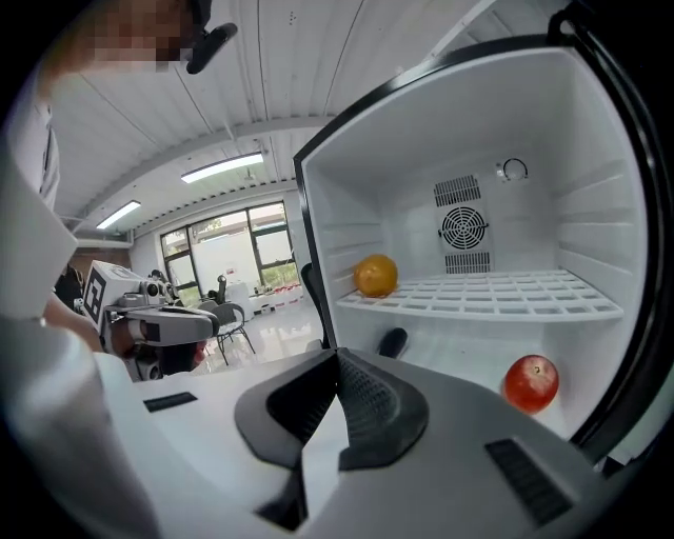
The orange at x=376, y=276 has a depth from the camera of twenty-one centimetres.
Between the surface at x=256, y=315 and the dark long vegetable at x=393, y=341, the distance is three hundred fifty-seven centimetres.
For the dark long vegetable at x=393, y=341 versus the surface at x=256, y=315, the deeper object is the surface at x=256, y=315.
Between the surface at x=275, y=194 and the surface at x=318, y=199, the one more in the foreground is the surface at x=318, y=199.
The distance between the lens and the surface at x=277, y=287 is three hundred forty-six centimetres.
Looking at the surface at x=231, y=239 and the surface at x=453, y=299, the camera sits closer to the surface at x=453, y=299.
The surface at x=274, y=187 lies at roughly three hundred twenty-four centimetres from the camera.
